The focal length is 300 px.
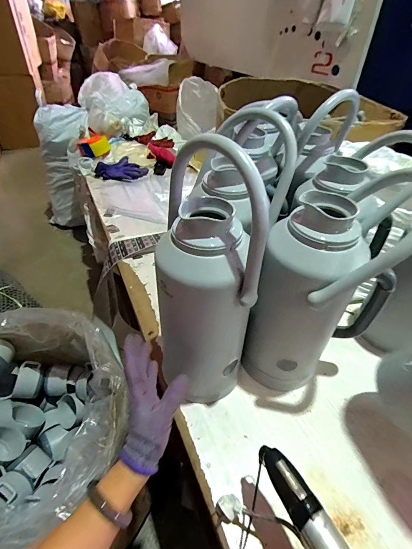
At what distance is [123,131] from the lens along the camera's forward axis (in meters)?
1.577

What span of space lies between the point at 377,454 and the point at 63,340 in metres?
0.823

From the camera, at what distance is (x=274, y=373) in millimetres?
608

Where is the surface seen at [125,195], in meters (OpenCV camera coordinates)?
(-0.330, -0.324, 1.243)

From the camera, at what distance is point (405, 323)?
605 mm

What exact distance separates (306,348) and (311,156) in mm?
422

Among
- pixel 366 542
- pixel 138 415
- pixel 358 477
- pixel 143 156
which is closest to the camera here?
pixel 138 415

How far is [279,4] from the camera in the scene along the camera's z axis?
1.843 metres

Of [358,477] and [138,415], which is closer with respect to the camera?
[138,415]

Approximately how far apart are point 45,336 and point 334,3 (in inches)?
83.03

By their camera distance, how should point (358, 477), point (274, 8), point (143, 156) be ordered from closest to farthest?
point (358, 477), point (143, 156), point (274, 8)

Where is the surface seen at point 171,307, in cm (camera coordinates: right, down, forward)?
(-5.8, 5.6, 51.1)

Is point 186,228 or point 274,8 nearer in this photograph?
point 186,228

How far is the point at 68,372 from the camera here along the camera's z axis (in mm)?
1042

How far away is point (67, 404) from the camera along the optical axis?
1.031 metres

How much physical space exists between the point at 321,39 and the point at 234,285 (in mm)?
2046

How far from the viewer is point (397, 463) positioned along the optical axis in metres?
0.516

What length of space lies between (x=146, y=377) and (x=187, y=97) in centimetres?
184.2

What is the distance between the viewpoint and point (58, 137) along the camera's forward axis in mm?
1707

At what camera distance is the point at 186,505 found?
96.7 cm

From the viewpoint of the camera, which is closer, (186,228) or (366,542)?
(186,228)

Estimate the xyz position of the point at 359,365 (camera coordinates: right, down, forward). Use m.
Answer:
(0.356, 0.211, 0.698)

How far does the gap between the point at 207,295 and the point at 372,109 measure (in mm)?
1252
